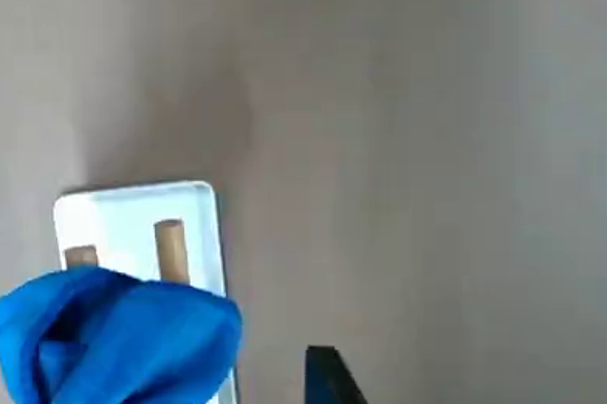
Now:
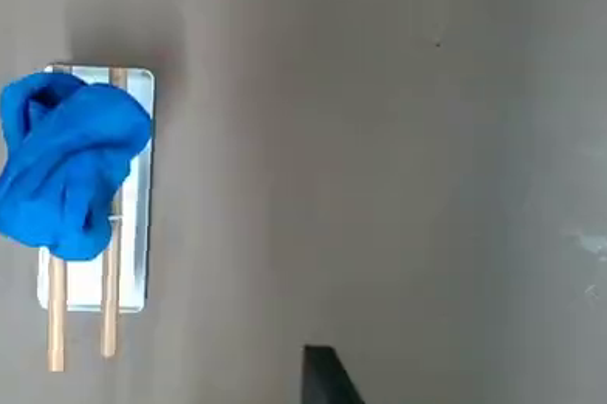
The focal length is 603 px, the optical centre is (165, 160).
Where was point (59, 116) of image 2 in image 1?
[95, 367]
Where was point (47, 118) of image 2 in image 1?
[75, 374]
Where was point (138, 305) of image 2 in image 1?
out of view
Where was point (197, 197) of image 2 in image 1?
[298, 340]
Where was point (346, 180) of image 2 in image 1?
[507, 286]
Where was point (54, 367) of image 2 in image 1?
out of view
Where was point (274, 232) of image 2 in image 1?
[414, 371]
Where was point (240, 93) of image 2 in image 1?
[340, 190]
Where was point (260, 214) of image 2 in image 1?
[391, 350]
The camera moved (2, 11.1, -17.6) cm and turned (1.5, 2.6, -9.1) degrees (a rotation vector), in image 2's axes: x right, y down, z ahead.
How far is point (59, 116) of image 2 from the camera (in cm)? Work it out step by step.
Same point in image 1: (95, 367)
Lens distortion: small
Without the rotation = (95, 367) rotated by (-1.5, -2.6, 9.1) degrees = (33, 370)
Shift in y = 370 - 116 = 254 px
Pixels from centre = 370 - 160 = 210 px
Depth = (focal length * move down - pixels from centre * move ahead) / shift = (603 * 11.1 - 210 * (-17.6)) / 254 = (6693.3 - (-3696)) / 254 = 10389.3 / 254 = 40.9 cm
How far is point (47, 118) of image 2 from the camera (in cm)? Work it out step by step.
Same point in image 1: (75, 374)
Lens distortion: small
Without the rotation = (75, 374) rotated by (-1.5, -2.6, 9.1) degrees = (11, 374)
Shift in y = 374 - 118 = 256 px
Pixels from centre = 374 - 160 = 214 px
Depth = (focal length * move down - pixels from centre * move ahead) / shift = (603 * 11.1 - 214 * (-17.6)) / 256 = (6693.3 - (-3766.4)) / 256 = 10459.7 / 256 = 40.9 cm
